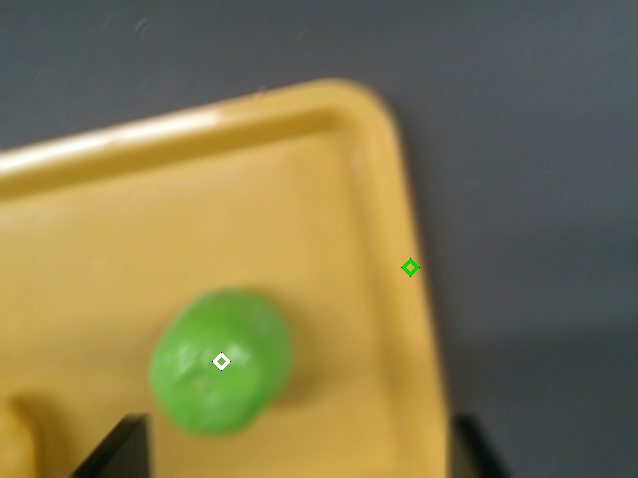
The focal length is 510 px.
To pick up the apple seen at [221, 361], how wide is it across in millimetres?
Around 82 mm.

